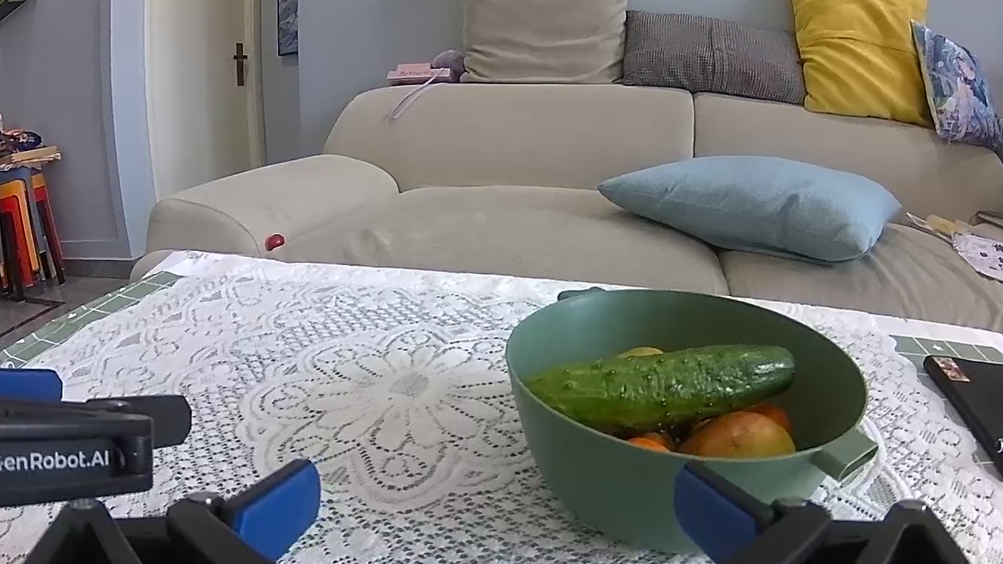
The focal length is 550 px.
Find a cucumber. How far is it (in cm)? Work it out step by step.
Location: (615, 395)
Edge pixels: (656, 355), (665, 427)
Size in pixels = sqrt((665 - 656)^2 + (427 - 355)^2) = 73 px
True size: about 3.7 cm
Depth = focal length * true size / size in pixels = 550 * 3.7 / 73 = 27.9 cm
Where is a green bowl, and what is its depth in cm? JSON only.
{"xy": [615, 484], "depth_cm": 21.9}
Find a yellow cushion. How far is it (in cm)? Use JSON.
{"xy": [856, 46], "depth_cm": 105.4}
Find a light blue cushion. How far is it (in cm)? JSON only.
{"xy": [770, 205], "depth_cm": 70.8}
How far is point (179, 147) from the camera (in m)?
2.309
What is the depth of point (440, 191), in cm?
119.1
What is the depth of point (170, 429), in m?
0.167
